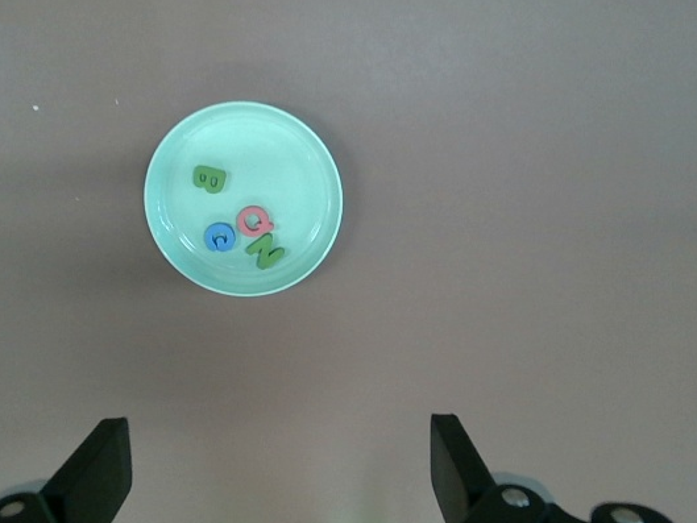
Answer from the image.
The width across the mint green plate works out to 7.7 in.
